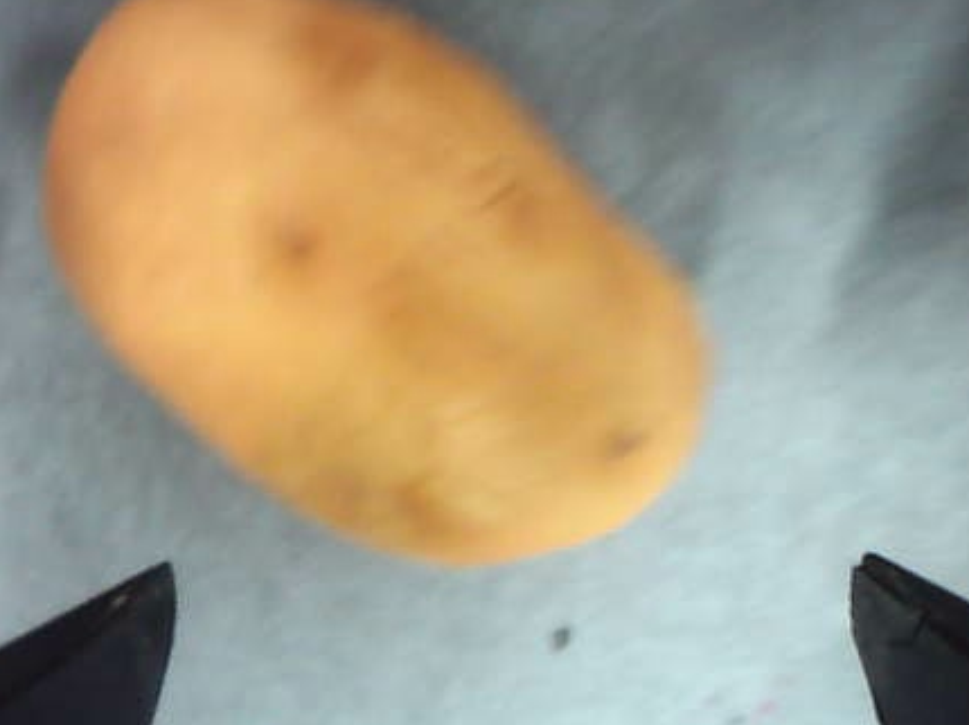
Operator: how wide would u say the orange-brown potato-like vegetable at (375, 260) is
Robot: About 6.1 cm.
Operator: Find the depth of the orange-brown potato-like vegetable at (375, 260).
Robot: About 12.2 cm.
